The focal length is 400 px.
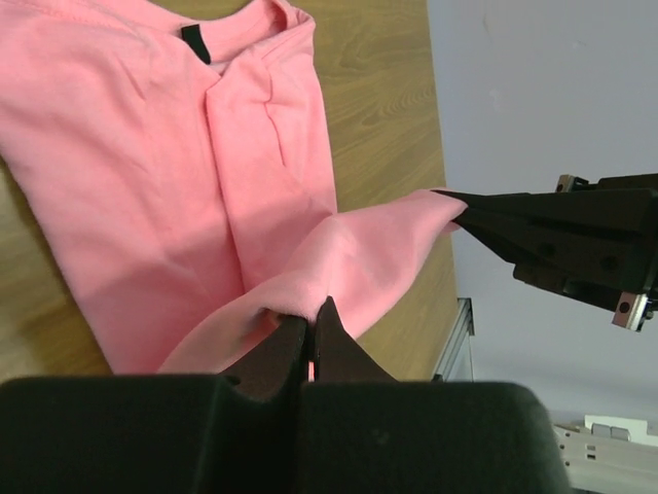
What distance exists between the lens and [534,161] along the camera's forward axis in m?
0.652

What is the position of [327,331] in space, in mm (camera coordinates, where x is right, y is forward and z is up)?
(-1, 105, -21)

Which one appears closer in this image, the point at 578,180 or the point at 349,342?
the point at 349,342

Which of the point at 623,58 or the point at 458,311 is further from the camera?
the point at 458,311

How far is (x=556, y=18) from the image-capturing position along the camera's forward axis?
1.861 feet

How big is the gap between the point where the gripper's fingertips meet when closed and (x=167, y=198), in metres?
0.108

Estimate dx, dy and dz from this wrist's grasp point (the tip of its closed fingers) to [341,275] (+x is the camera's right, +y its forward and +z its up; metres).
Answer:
(0.010, 0.022, 0.007)

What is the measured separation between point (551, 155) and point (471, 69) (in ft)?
0.617

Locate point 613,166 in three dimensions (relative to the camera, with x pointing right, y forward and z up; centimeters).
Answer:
(43.2, 61.1, 13.3)

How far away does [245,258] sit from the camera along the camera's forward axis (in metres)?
0.249

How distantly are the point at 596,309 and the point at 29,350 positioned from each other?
2.751 ft

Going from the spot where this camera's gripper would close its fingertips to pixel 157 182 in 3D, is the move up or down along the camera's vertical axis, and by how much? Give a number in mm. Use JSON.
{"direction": "up", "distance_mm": 51}

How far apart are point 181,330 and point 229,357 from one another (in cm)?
7.2

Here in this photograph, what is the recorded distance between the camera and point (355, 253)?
0.185 m

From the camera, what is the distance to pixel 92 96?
0.172 m

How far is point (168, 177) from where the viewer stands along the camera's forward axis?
208 millimetres

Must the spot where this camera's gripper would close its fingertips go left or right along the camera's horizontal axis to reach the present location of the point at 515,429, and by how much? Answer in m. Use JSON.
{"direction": "right", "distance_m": 0.020}

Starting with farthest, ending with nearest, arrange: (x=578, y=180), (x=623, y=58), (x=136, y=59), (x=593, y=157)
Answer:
1. (x=593, y=157)
2. (x=623, y=58)
3. (x=578, y=180)
4. (x=136, y=59)

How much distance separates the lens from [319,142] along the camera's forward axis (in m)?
0.318

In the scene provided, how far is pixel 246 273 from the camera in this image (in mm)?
250

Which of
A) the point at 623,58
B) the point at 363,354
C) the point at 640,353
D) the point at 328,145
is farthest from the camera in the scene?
the point at 640,353

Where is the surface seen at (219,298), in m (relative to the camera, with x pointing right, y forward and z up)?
(-0.067, 0.238, -0.027)

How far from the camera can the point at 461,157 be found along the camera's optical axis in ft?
2.255

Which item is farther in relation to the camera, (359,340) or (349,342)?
(359,340)

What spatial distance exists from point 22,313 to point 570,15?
0.707 m

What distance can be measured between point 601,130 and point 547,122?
0.250 ft

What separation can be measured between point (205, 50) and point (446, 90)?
52.0 cm
